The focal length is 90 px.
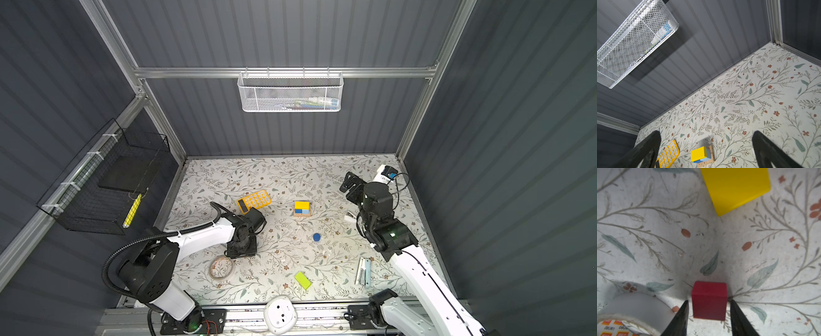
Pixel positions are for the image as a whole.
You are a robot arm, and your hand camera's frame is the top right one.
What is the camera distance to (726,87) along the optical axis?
0.522m

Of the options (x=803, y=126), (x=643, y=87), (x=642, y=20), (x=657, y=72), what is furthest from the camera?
(x=643, y=87)

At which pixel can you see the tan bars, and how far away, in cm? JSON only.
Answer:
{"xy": [712, 153], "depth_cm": 36.6}

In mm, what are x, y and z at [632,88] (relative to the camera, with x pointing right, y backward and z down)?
(-473, -571, 27)

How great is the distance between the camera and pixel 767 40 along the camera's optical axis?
0.554m

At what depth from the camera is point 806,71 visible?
35.5 cm

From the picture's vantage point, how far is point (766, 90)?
397 mm

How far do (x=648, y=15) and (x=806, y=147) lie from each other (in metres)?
0.617

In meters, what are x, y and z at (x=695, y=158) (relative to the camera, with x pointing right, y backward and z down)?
(-0.048, -0.340, 0.250)

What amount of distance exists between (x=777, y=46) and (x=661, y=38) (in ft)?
1.784

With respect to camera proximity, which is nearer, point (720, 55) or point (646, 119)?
point (720, 55)

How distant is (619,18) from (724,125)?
0.596m

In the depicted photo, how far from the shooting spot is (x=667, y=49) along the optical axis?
1.546 feet

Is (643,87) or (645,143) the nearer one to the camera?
(645,143)

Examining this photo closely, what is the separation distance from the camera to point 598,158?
56.0 cm

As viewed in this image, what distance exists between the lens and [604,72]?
1.203 feet

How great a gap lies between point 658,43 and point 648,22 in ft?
0.255

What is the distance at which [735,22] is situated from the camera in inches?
18.03
